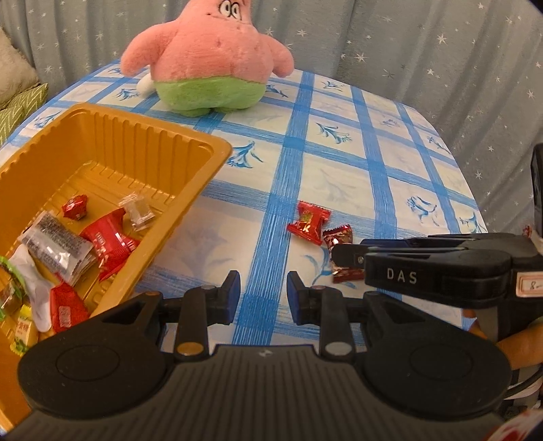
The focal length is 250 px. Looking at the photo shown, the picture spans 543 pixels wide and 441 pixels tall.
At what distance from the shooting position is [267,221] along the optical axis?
0.772 feet

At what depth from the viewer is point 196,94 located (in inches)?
10.88

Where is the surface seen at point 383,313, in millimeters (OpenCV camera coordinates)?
(40, 33, 74)

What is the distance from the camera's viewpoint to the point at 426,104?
1.762 ft

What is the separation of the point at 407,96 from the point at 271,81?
37.7 centimetres

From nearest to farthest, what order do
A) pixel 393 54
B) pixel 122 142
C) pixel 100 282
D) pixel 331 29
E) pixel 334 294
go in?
pixel 334 294
pixel 100 282
pixel 122 142
pixel 331 29
pixel 393 54

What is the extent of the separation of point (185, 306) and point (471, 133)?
2.932ft

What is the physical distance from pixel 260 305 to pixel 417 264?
0.120 metres

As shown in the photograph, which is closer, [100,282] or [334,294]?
[334,294]

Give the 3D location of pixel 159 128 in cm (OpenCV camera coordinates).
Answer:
(-9.4, -7.8, 20.3)

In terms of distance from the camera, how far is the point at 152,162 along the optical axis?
0.735ft

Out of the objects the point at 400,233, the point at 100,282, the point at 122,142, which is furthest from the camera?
the point at 400,233

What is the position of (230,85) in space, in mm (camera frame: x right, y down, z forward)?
(-42, -156, 277)

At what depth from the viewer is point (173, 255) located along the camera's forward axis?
0.654 feet

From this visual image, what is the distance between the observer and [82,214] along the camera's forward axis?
194 millimetres

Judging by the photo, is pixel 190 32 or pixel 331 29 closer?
pixel 190 32

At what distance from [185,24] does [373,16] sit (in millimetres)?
492

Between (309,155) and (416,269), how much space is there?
0.225m

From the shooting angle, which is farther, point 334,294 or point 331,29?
point 331,29

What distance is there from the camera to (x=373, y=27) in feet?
1.509

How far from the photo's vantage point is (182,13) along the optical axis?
0.236m

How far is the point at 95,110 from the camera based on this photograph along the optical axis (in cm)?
21.1

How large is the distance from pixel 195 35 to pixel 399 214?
0.315 meters
